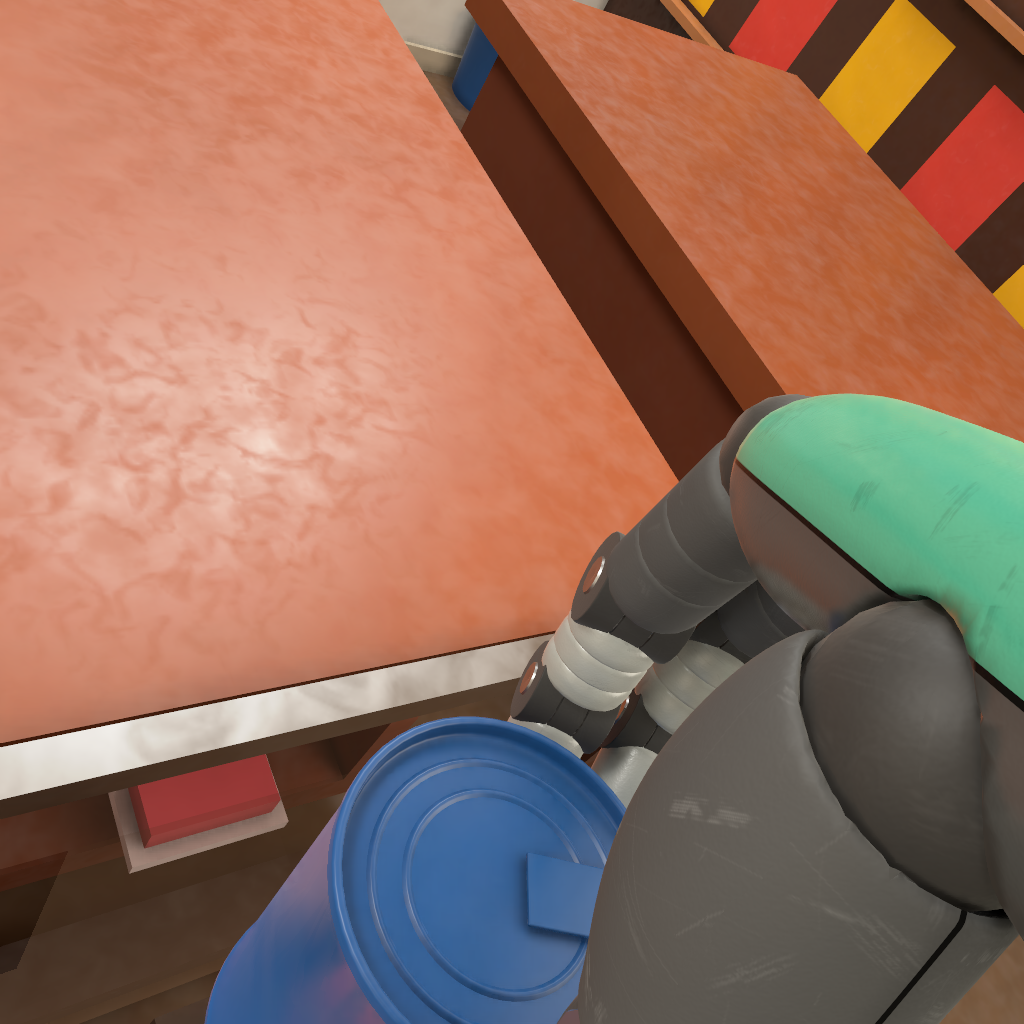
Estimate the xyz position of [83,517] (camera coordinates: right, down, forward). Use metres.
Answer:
(-0.310, 0.004, 0.700)

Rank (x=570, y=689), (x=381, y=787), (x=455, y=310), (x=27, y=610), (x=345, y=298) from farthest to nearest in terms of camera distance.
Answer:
(x=455, y=310) → (x=345, y=298) → (x=27, y=610) → (x=570, y=689) → (x=381, y=787)

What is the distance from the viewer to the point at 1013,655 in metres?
0.082

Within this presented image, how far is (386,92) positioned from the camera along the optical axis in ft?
4.308

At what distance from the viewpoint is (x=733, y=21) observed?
3.249 metres

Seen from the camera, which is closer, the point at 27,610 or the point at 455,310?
the point at 27,610

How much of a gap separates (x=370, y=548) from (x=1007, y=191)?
247.2cm

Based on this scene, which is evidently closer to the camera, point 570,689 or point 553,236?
point 570,689

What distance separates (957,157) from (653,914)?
3.053 metres

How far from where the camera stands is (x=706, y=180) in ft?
5.566

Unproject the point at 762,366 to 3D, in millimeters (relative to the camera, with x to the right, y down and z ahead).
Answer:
(356, -207, 1378)

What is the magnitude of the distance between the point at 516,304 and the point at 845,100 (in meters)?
2.304

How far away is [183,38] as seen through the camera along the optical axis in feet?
3.787

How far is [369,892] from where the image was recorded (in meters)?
0.167

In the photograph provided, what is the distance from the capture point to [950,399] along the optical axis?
63.65 inches

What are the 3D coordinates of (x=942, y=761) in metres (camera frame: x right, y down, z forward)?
(0.038, 0.022, 0.085)

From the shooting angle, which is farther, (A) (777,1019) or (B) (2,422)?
(B) (2,422)

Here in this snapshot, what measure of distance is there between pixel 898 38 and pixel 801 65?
329mm

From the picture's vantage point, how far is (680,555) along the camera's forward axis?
17.6cm

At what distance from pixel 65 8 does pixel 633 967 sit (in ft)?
4.120

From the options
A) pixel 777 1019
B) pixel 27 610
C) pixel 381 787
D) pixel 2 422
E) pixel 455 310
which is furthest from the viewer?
pixel 455 310

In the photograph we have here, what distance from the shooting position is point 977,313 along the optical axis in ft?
6.405

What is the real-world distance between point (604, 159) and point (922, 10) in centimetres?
175.1
